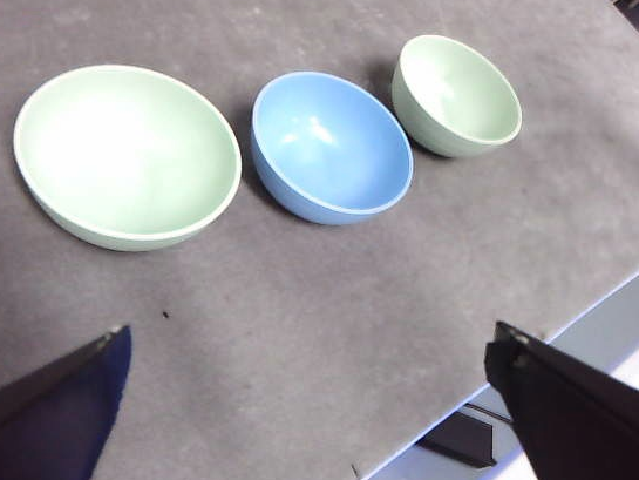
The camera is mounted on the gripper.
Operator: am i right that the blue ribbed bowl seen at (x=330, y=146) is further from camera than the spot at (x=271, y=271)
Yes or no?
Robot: Yes.
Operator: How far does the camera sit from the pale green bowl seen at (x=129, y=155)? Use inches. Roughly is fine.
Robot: 15 inches.
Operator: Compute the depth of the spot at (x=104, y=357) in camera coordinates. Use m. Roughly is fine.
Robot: 0.11 metres.
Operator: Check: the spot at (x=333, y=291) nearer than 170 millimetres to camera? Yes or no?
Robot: No.
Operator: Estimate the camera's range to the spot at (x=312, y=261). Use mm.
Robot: 417 millimetres.
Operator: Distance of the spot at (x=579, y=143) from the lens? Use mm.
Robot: 658 millimetres.
